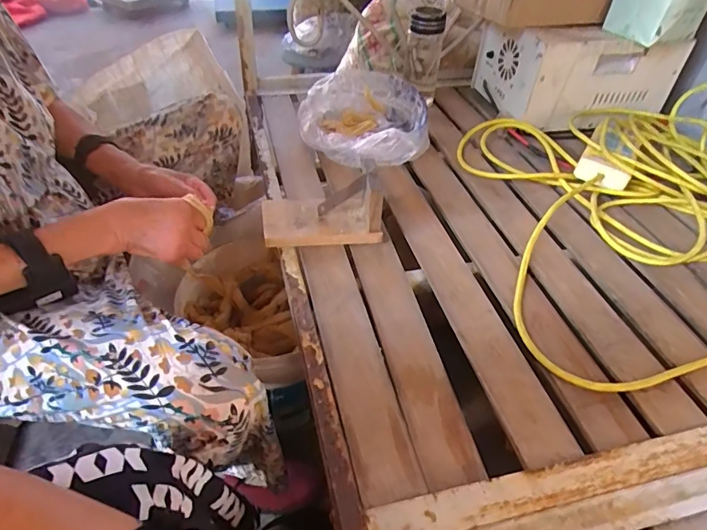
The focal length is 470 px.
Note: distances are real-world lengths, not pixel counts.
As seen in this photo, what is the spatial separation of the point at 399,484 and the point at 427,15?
788 millimetres

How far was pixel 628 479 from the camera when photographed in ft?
1.382

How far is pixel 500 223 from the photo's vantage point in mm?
696

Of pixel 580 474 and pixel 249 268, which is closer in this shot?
pixel 580 474

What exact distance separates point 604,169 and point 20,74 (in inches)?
31.79

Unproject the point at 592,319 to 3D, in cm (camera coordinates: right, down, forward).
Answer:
(29.0, 6.7, 56.8)

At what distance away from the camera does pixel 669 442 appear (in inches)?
17.75

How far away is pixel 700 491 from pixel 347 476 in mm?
312

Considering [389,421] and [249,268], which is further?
[249,268]

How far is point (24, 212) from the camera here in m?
0.491

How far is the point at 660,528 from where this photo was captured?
0.391 m

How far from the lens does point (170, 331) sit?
426 mm

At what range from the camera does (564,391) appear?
1.603ft

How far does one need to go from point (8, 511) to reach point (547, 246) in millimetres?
625

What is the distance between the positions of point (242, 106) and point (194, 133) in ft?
0.908

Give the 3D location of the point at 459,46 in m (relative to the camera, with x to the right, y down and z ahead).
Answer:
(0.241, -0.494, 1.064)

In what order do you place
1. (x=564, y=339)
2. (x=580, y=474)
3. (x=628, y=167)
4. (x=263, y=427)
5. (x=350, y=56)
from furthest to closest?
(x=350, y=56)
(x=628, y=167)
(x=564, y=339)
(x=263, y=427)
(x=580, y=474)

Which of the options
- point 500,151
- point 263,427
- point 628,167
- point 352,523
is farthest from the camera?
point 500,151

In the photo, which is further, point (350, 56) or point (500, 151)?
point (350, 56)

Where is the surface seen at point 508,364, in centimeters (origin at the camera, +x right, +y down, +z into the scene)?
(16.8, 10.9, 51.1)

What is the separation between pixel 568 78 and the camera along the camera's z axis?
2.687 ft

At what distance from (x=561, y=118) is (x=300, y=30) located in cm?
112.9

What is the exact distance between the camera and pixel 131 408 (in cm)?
40.7
